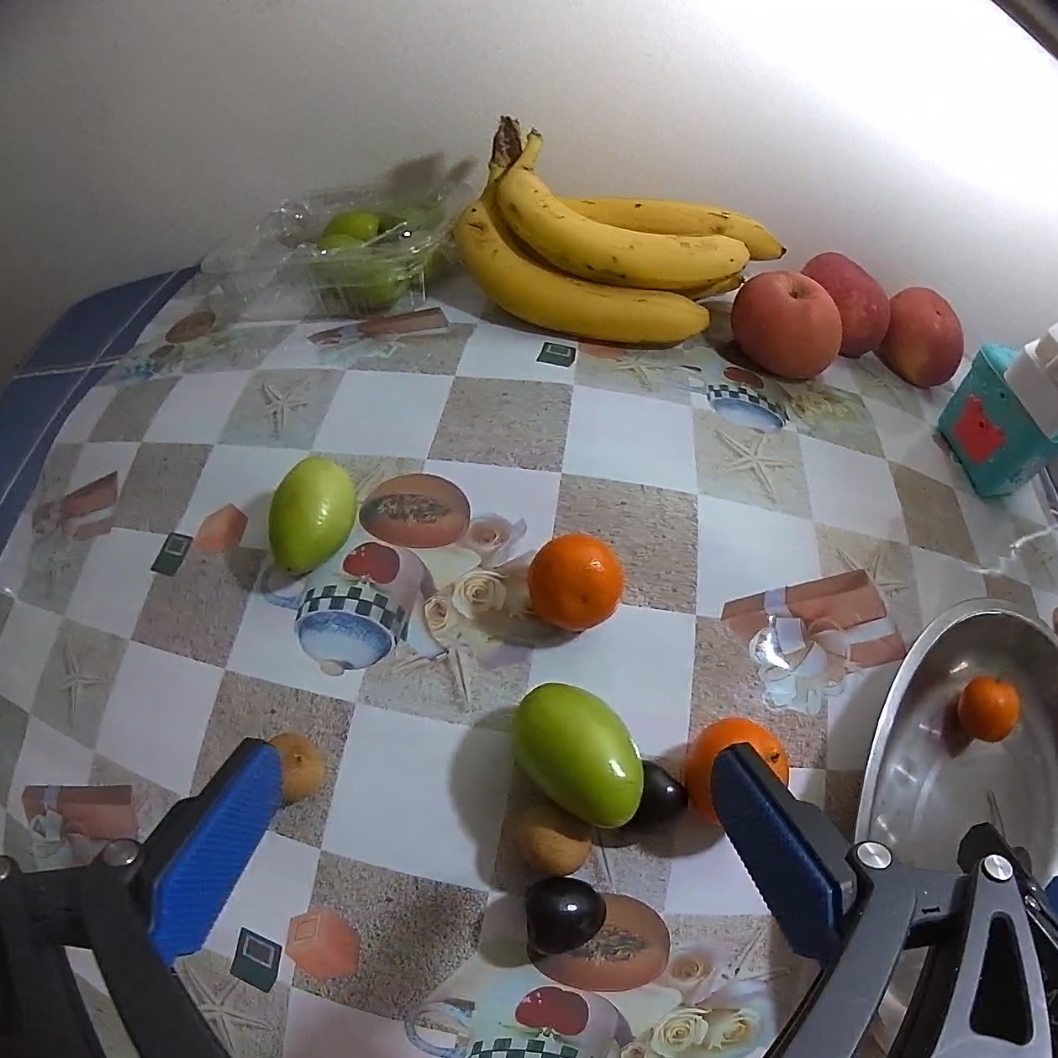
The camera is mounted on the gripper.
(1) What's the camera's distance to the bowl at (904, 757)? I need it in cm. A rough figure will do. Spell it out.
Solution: Seventeen centimetres.
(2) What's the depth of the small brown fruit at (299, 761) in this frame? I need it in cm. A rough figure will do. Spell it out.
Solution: Seventeen centimetres.
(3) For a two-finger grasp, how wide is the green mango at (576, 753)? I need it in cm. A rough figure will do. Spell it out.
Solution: Three centimetres.
